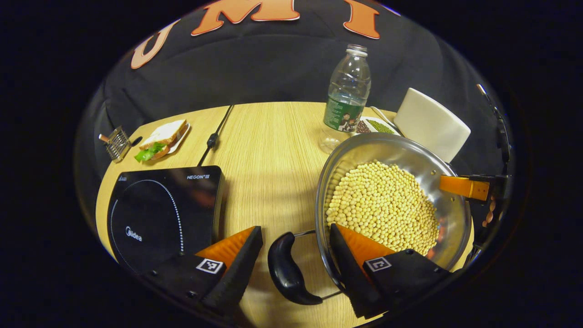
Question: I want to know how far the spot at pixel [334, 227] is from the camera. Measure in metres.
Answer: around 0.131 m

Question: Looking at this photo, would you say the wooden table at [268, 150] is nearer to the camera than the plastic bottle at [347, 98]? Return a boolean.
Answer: false

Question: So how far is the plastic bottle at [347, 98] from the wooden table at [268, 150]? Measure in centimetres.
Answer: around 17.6 cm

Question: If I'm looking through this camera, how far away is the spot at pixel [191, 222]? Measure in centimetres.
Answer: around 12.2 cm

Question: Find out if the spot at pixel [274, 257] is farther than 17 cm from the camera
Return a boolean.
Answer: false

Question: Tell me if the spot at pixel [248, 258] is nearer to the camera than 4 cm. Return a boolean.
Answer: false

